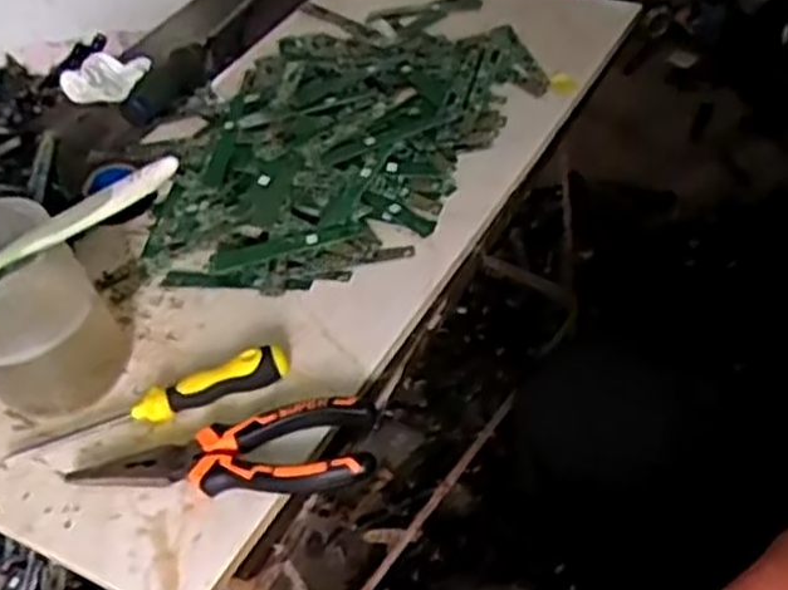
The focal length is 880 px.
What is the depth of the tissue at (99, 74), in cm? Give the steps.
Edge pixels: (60, 74), (148, 71)
True size across the view ≈ 7.6 cm
Size in pixels = sqrt((148 - 60)^2 + (74 - 71)^2) = 88 px
Depth = focal length * true size / size in pixels = 880 * 7.6 / 88 = 76.0 cm
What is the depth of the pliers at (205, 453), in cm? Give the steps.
Edge pixels: (66, 481), (374, 404)
True size across the view ≈ 16.8 cm
Size in pixels = sqrt((374 - 66)^2 + (481 - 404)^2) = 317 px
Depth = focal length * true size / size in pixels = 880 * 16.8 / 317 = 46.6 cm
